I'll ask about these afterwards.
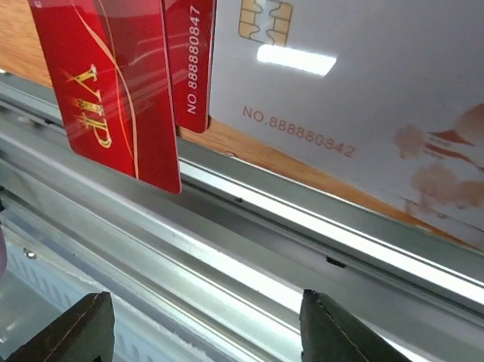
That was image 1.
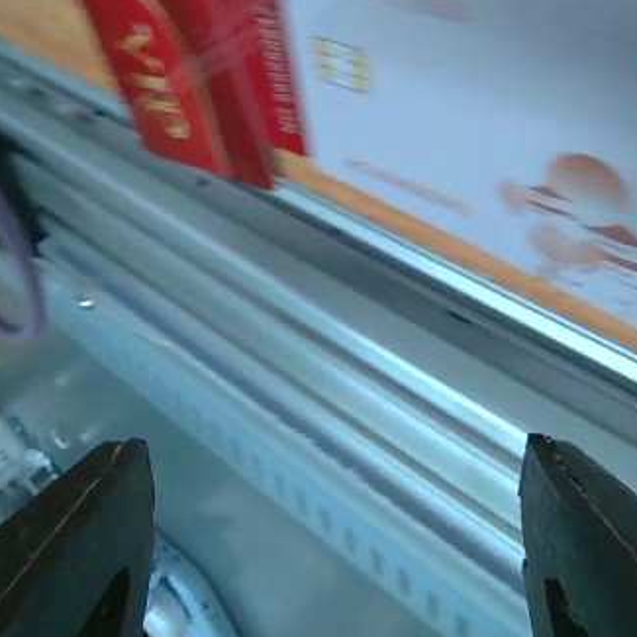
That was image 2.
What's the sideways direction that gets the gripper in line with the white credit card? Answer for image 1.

right

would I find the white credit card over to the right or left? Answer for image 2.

right

